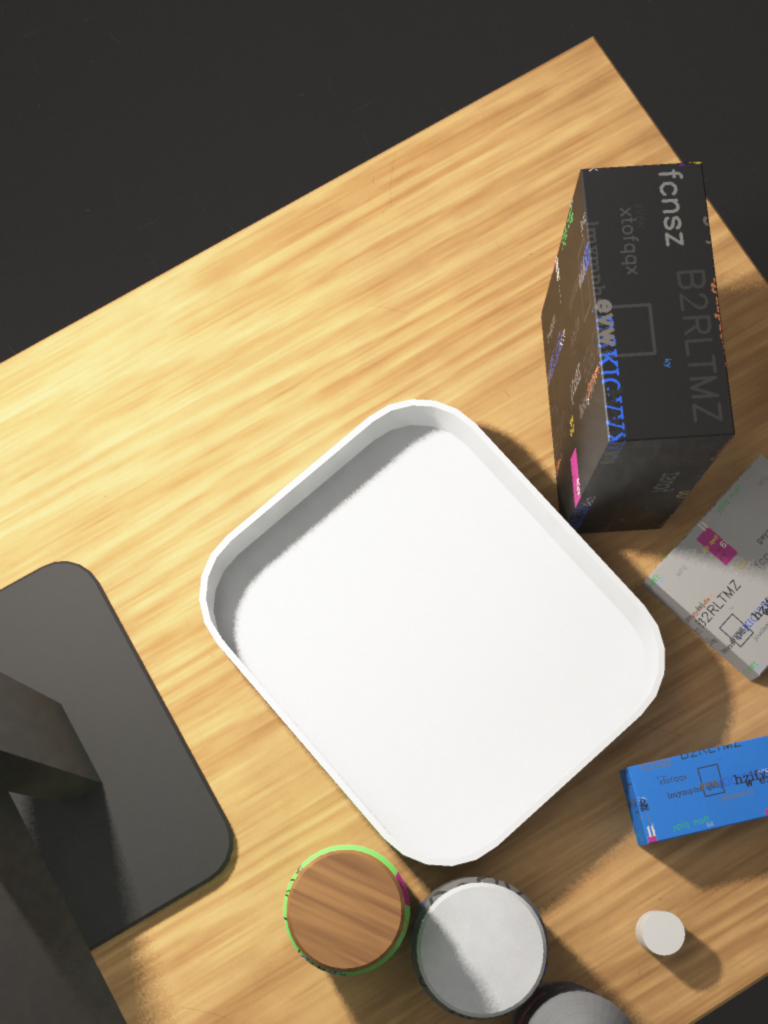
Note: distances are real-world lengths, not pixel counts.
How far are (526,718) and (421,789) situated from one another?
0.08 meters

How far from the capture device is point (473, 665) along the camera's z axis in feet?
3.06

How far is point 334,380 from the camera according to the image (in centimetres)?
98.0

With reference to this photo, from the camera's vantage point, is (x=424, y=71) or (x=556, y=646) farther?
(x=424, y=71)

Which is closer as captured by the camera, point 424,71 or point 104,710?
point 104,710

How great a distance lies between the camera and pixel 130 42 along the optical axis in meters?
2.06

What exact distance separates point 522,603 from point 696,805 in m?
0.16

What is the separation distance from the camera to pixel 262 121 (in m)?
2.04

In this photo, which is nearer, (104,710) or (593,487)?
(593,487)

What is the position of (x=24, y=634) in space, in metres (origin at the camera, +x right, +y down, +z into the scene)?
(-0.221, 0.075, 0.932)

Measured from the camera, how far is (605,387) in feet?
2.48

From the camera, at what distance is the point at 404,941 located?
0.90 m

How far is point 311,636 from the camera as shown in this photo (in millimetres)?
938

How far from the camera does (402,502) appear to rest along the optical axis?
0.96 meters

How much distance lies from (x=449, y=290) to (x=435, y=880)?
14.84 inches

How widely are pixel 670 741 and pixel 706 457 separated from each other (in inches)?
8.50

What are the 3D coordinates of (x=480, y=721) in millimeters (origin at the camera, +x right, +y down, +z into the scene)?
(59, 128, 925)

